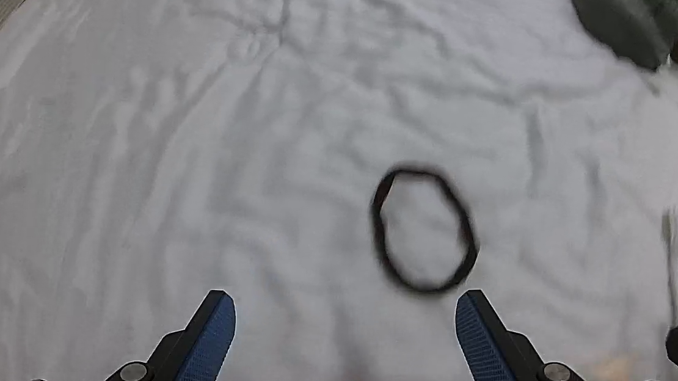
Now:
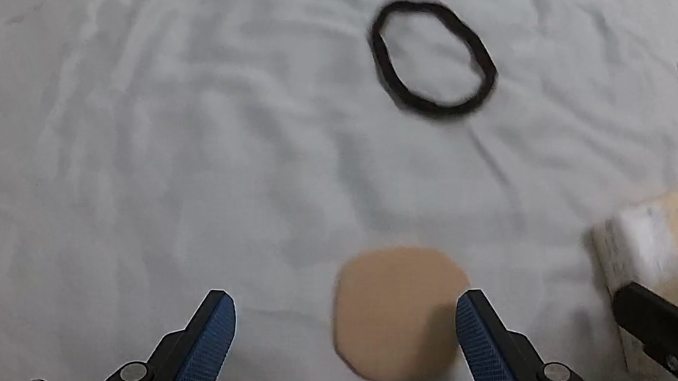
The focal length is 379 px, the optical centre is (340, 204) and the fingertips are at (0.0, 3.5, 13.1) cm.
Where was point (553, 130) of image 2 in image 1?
[520, 303]
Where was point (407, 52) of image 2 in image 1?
[402, 225]
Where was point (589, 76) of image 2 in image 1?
[568, 239]
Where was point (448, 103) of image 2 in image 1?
[430, 282]
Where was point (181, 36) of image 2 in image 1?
[205, 182]
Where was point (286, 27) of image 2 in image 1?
[298, 190]
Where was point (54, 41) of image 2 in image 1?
[85, 146]
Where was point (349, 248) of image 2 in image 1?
out of view
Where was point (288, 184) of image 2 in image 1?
[293, 343]
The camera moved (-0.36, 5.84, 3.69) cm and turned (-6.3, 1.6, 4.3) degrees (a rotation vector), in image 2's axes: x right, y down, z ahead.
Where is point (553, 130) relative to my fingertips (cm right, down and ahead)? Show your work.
Match in image 1: (520, 303)
Lens distortion: too large to triangulate
Estimated depth ~ 14.9 cm
Right of the camera ~ 9.6 cm
Down from the camera ~ -3.3 cm
Offset = (right, down, depth) - fingertips = (9.6, -3.3, 14.9) - (0.0, 3.5, 13.1) = (9.6, -6.8, 1.8) cm
Would the fingertips close on that exact spot? no
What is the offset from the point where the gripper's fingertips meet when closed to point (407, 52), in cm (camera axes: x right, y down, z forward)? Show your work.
Match in image 1: (402, 225)
Lens distortion: too large to triangulate
Estimated depth ~ 16.5 cm
Right of the camera ~ 3.1 cm
Down from the camera ~ -7.1 cm
Offset = (right, down, depth) - fingertips = (3.1, -7.1, 16.5) - (0.0, 3.5, 13.1) = (3.1, -10.6, 3.4) cm
Would the fingertips close on that exact spot? no
